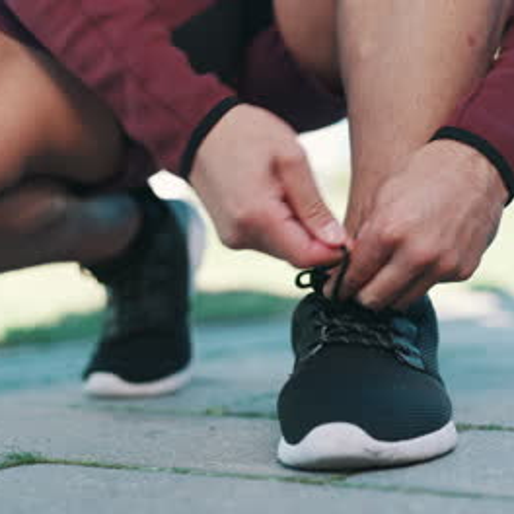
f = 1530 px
Check whether the distance from the camera to the black sneaker near <148, 304> exceeds 2 ft.
(a) No
(b) Yes
-> b
Check whether the distance from the camera to the point at <392, 51> exceeds 8 ft.
(a) Yes
(b) No
-> b
Check whether the distance from the camera to the shoe sole near <182, 376> exceeds 3 ft.
(a) No
(b) Yes
-> b
Check whether the distance from the camera to the point at <170, 240> exceeds 8 ft.
(a) No
(b) Yes
-> a
